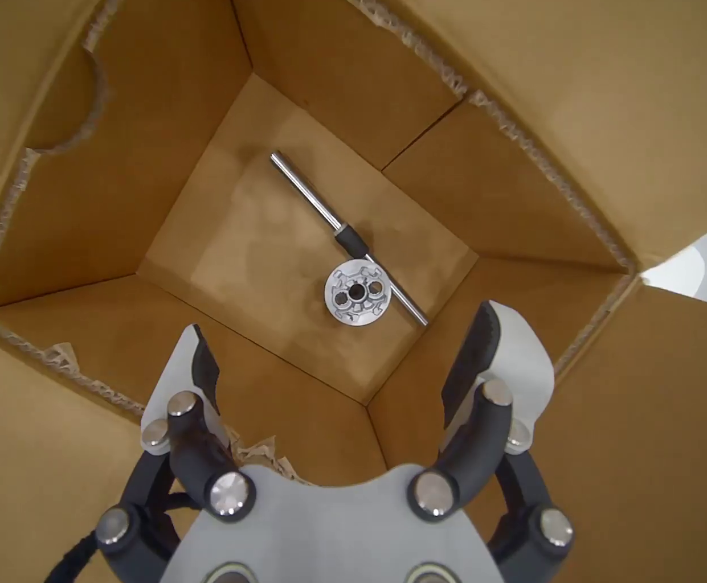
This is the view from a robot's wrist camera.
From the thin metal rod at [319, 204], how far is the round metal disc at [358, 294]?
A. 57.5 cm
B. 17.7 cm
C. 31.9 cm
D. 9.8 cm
D.
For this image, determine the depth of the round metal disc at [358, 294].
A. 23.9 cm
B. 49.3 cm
A.
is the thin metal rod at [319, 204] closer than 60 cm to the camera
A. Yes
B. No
A.
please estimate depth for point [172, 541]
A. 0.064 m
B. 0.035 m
A.
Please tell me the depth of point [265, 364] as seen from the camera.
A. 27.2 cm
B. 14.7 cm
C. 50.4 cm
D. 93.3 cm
A.
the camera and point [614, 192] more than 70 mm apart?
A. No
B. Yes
B.
